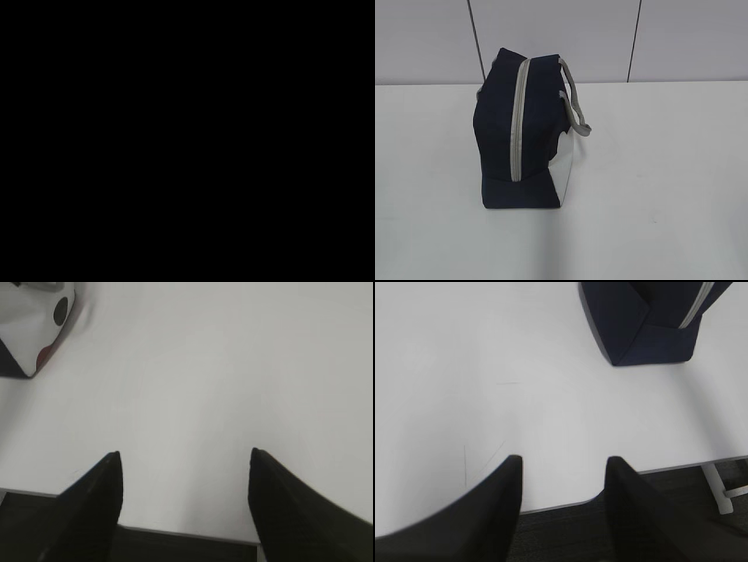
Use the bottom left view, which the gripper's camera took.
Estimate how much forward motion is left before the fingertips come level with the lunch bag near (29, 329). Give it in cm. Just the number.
33.8

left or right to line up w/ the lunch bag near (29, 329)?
left

